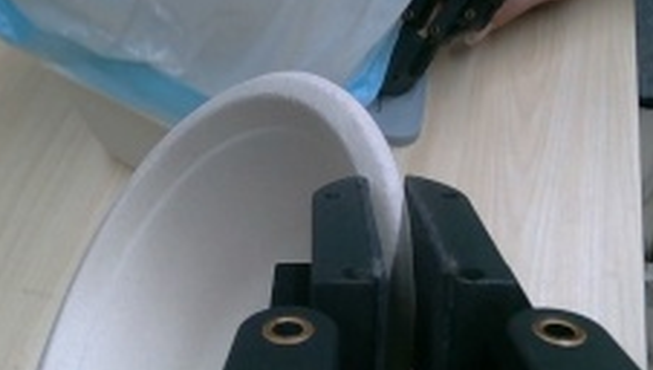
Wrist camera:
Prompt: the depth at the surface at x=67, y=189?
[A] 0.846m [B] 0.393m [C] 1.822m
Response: B

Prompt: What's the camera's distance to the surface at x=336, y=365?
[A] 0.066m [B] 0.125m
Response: A

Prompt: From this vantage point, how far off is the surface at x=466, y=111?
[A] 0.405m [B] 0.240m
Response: A

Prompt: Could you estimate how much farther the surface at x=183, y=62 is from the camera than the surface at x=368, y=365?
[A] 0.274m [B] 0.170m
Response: B

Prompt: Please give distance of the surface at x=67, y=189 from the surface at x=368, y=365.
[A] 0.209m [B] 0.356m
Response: B

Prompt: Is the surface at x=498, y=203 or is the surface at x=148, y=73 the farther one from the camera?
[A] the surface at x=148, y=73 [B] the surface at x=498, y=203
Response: B

